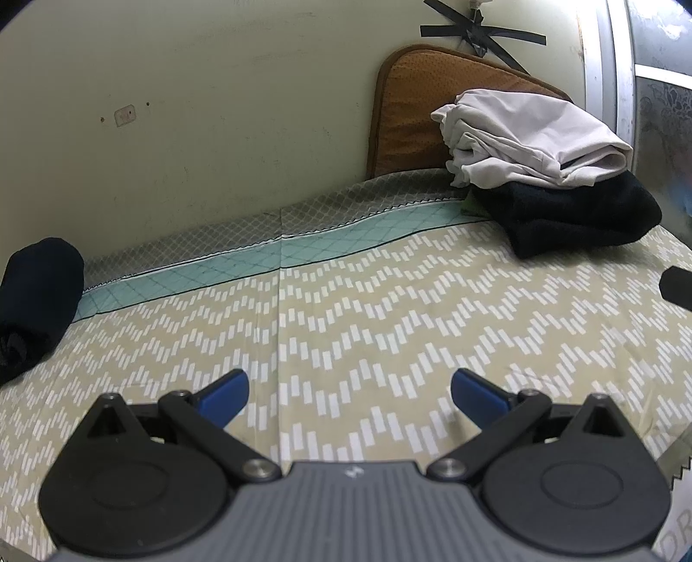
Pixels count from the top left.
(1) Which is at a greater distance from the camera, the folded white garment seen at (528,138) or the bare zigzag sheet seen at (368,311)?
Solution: the folded white garment
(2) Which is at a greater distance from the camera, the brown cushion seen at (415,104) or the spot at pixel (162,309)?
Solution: the brown cushion seen at (415,104)
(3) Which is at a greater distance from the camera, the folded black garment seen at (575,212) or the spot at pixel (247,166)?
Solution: the spot at pixel (247,166)
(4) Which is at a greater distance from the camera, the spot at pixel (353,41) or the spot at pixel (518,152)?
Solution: the spot at pixel (353,41)
